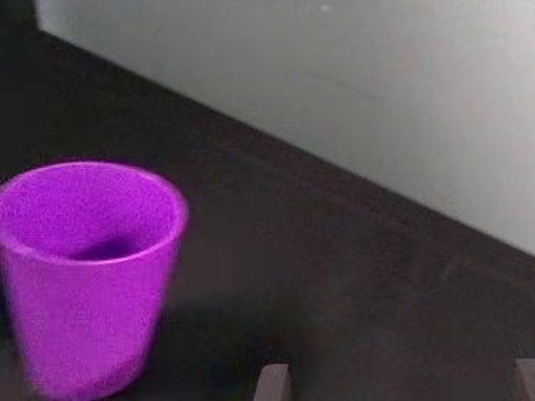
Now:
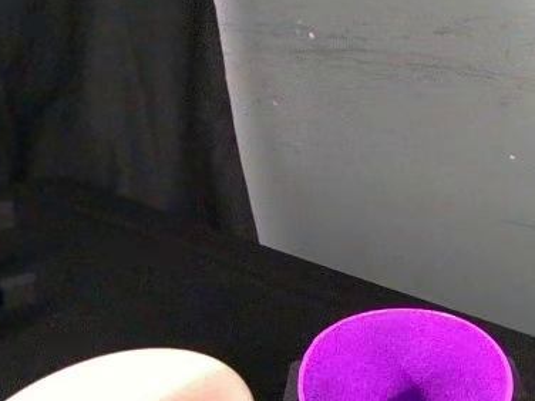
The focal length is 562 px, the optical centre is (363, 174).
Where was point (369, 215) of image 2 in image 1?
[171, 44]
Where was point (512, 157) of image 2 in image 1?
[324, 8]
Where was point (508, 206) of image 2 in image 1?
[311, 57]
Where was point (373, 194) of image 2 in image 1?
[179, 22]
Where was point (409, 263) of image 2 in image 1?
[205, 101]
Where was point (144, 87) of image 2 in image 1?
out of view
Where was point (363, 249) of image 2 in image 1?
[160, 80]
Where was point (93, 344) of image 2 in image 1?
out of view
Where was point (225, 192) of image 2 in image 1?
out of view
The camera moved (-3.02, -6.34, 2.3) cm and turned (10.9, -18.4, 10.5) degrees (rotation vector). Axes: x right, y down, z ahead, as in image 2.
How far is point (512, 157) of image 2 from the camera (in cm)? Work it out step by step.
Match in image 1: (324, 8)
Lens distortion: small
Corrected for the turn = (324, 8) rotated by (-10.9, 18.4, -10.5) degrees = (485, 110)
Shift in y = 110 − 157 = -47 px
Pixels from centre = 110 − 174 = -64 px
Depth = (focal length × move down − pixels from centre × move ahead) ÷ shift = (562 × (-6.34) − (-64) × 2.3) ÷ (-47) = (-3563.08 − (-147.2)) ÷ (-47) = -3415.88 ÷ (-47) = 72.7 cm
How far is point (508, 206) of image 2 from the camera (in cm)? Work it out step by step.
Match in image 1: (311, 57)
Lens distortion: small
Corrected for the turn = (311, 57) rotated by (-10.9, 18.4, -10.5) degrees = (482, 159)
Shift in y = 159 − 206 = -47 px
Pixels from centre = 159 − 174 = -15 px
Depth = (focal length × move down − pixels from centre × move ahead) ÷ shift = (562 × (-6.34) − (-15) × 2.3) ÷ (-47) = (-3563.08 − (-34.5)) ÷ (-47) = -3528.58 ÷ (-47) = 75.1 cm
